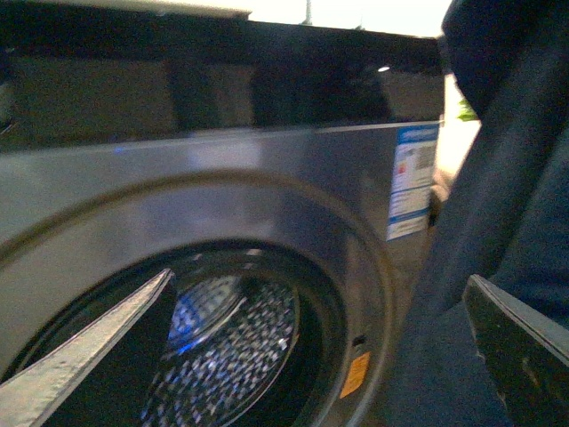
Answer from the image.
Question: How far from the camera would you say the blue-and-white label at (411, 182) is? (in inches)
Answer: 15.5

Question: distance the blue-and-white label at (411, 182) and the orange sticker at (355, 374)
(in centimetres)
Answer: 29.4

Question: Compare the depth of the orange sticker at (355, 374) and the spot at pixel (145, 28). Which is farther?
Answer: orange sticker at (355, 374)

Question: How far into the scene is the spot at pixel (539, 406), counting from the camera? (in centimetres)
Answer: 7.3

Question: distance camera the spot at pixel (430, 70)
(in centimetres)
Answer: 35.4

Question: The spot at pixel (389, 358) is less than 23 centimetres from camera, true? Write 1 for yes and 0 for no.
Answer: 0

